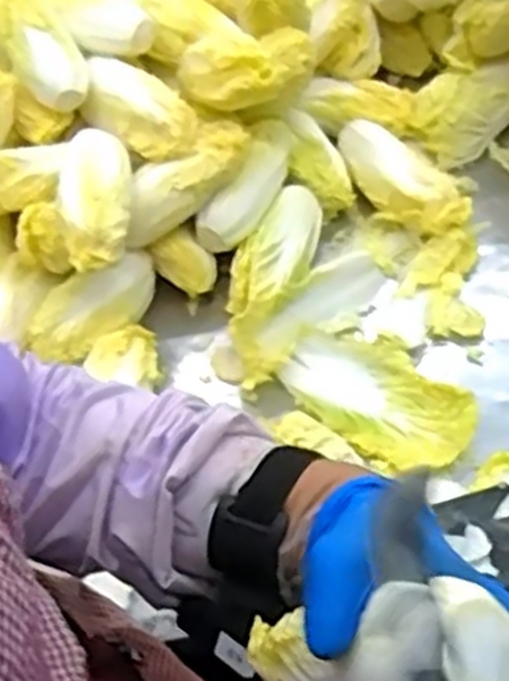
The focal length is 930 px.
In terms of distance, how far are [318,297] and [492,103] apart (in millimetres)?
291

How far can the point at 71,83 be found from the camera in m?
0.797

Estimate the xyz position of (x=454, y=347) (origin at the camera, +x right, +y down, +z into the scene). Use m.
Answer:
(0.170, 0.006, 0.778)

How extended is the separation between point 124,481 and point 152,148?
44.7 centimetres

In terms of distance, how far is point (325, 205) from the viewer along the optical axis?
0.856 m

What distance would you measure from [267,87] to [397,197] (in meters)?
0.159

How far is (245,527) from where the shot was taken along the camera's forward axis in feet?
1.265

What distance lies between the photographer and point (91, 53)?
0.831 meters

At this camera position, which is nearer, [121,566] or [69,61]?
[121,566]

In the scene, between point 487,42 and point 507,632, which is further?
point 487,42

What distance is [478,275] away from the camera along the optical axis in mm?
821

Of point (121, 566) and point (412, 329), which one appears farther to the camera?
point (412, 329)

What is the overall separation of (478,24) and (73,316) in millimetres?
470

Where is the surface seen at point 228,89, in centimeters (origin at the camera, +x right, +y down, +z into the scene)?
(-2.0, -20.6, 77.9)

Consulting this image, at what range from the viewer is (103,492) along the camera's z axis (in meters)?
0.411

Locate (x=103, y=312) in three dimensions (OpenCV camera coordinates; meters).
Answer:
(-0.124, -0.023, 0.777)

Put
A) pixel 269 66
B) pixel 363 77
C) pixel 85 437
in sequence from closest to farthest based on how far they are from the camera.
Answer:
1. pixel 85 437
2. pixel 269 66
3. pixel 363 77

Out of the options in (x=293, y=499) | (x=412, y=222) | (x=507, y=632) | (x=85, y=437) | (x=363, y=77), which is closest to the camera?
(x=507, y=632)

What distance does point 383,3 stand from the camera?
96.1 cm

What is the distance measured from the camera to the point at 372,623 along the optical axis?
0.806ft

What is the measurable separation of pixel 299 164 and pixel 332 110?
0.102 meters

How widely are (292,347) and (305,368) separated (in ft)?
0.069

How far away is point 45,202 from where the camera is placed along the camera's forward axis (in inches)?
30.76
